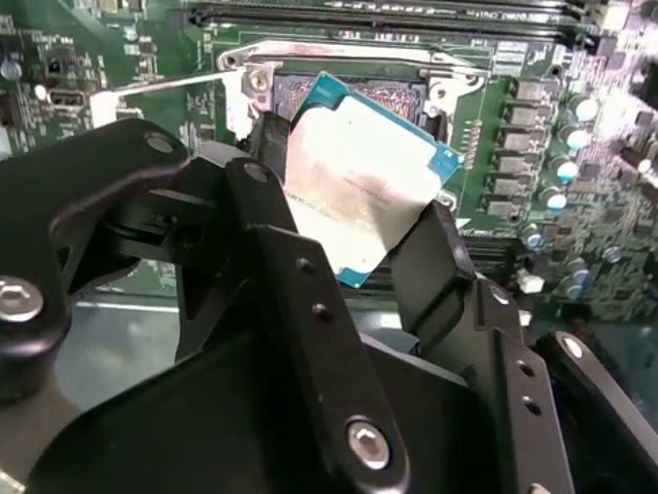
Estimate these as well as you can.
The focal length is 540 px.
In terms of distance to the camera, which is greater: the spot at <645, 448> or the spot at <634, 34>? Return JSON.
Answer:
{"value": "spot at <634, 34>"}
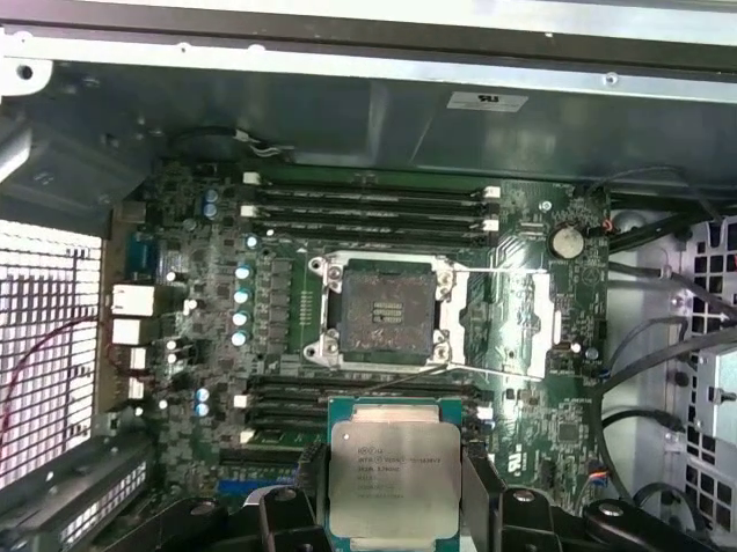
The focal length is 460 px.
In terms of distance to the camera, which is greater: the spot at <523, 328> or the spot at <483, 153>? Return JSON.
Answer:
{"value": "spot at <523, 328>"}
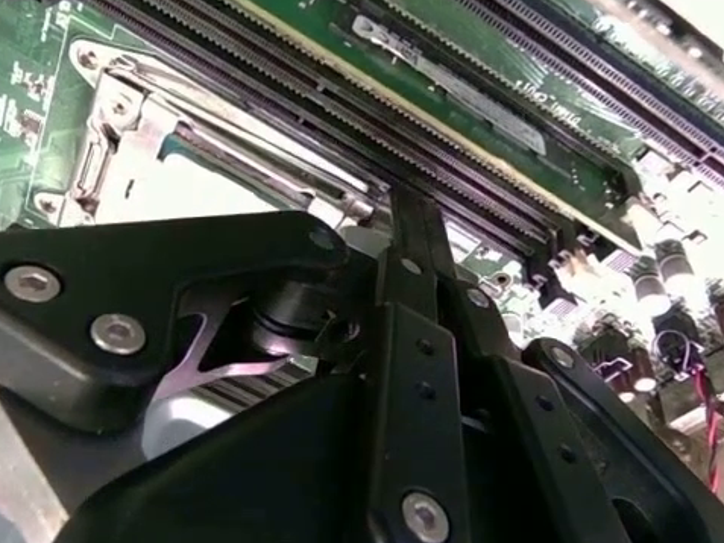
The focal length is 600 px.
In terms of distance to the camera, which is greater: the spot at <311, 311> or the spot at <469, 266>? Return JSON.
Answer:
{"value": "spot at <469, 266>"}
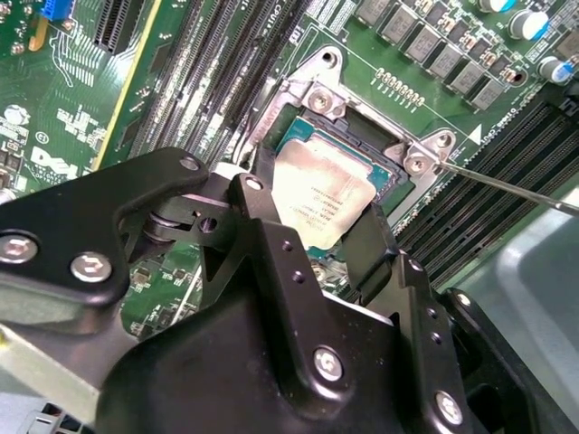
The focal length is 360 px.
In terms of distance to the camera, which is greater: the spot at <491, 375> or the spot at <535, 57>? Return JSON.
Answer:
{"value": "spot at <535, 57>"}
